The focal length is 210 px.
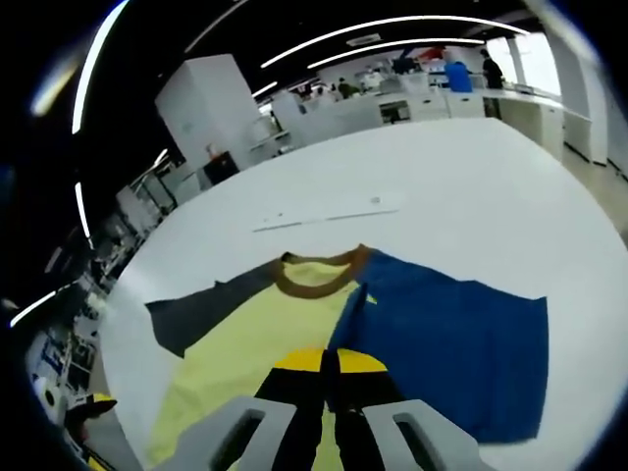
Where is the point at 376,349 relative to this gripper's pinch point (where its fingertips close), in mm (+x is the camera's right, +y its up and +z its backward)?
(32, -28, -35)

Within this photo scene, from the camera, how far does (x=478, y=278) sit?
0.170 m

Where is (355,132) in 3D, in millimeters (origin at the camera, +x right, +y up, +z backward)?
(127, 519, -790)

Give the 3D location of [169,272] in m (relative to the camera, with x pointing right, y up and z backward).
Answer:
(-0.470, -0.058, -0.492)

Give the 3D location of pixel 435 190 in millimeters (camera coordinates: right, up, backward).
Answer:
(178, 101, -298)

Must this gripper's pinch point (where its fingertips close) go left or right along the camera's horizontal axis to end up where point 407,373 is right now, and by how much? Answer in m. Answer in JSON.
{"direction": "right", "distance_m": 0.053}

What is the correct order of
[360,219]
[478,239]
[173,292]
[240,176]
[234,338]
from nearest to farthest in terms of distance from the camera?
[478,239] → [234,338] → [360,219] → [173,292] → [240,176]

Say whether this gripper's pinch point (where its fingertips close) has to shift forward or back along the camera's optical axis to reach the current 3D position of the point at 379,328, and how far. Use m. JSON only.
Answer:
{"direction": "forward", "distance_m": 0.048}

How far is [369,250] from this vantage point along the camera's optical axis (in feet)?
0.812

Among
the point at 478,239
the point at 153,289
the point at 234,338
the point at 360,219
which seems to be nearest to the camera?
the point at 478,239

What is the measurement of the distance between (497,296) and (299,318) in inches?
8.18

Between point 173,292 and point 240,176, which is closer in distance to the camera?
point 173,292

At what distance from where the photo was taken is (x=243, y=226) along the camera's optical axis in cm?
47.1

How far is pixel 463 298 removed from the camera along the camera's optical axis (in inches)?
6.33

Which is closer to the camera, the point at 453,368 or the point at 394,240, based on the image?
the point at 453,368

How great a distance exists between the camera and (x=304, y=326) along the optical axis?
21.1cm

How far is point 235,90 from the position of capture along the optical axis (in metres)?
2.125

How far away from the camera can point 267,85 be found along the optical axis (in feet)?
13.787

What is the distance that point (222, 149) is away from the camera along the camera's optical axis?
7.365 ft

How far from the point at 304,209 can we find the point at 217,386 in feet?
1.112

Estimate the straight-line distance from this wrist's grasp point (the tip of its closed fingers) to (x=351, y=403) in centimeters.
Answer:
6.9

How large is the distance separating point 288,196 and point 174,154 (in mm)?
3260

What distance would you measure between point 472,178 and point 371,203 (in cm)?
19.6

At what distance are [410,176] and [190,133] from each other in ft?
10.099

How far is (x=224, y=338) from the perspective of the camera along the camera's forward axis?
9.32 inches

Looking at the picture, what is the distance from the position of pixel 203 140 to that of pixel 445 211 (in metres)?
3.016
